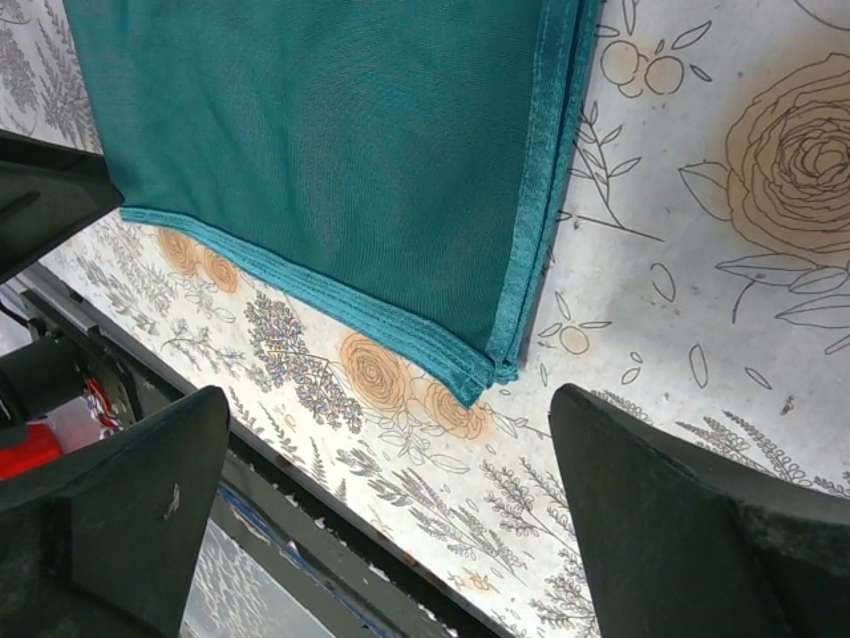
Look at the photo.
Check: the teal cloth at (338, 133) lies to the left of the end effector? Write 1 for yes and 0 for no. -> 1
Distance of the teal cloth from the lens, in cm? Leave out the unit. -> 19.4
